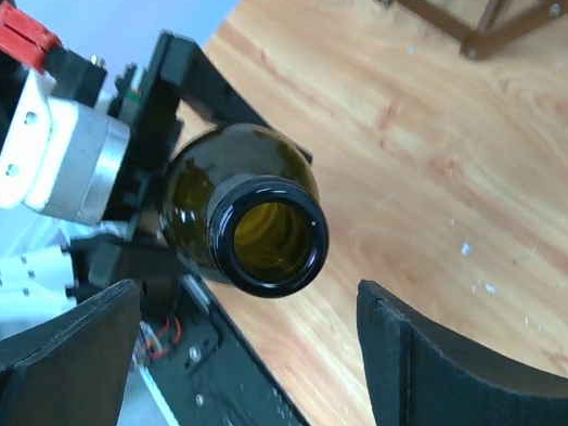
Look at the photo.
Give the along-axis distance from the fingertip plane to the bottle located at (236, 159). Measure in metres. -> 0.060 m
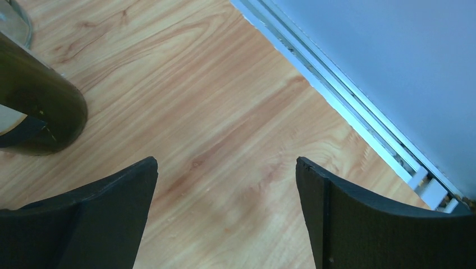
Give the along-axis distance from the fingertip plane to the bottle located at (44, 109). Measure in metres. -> 0.036 m
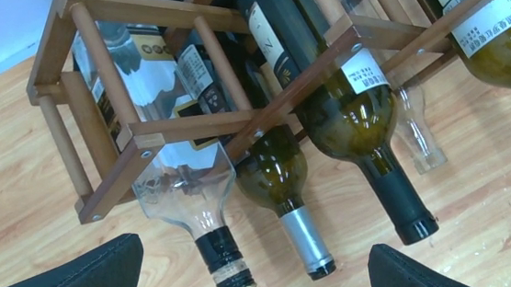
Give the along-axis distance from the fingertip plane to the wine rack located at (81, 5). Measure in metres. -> 0.179 m
